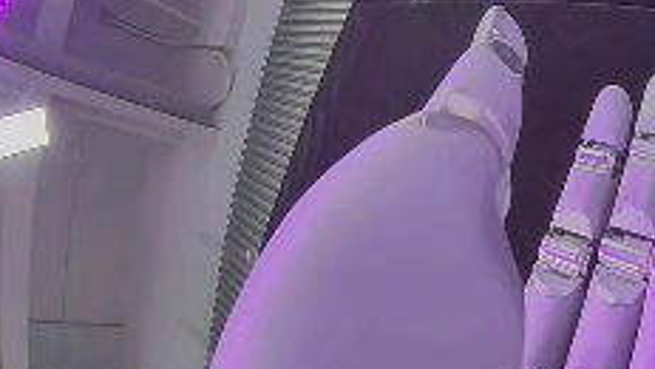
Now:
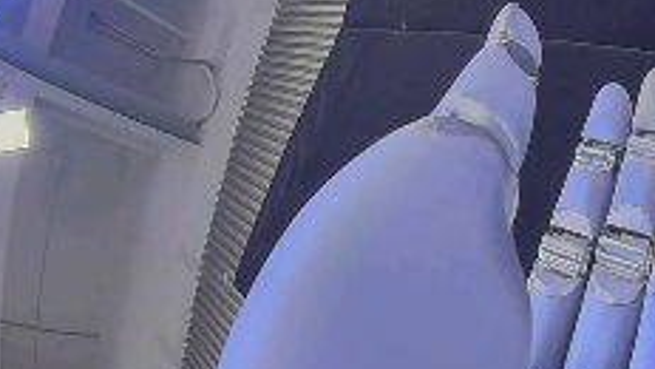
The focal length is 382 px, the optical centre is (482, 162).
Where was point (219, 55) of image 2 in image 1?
[232, 38]
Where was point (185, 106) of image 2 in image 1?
[200, 91]
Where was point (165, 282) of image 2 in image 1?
[189, 265]
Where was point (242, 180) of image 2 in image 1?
[261, 159]
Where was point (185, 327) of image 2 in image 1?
[210, 308]
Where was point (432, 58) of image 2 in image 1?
[445, 26]
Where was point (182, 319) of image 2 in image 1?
[207, 300]
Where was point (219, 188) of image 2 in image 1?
[238, 169]
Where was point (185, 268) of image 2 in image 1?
[208, 250]
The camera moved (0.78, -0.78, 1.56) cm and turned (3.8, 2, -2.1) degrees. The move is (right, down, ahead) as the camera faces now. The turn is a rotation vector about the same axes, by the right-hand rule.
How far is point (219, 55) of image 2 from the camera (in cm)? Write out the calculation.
Match in image 1: (232, 38)
Lens distortion: too large to triangulate
Depth by eye ≈ 144.6 cm
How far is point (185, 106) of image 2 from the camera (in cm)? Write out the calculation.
Match in image 1: (200, 91)
Lens distortion: too large to triangulate
Depth by eye ≈ 144.5 cm
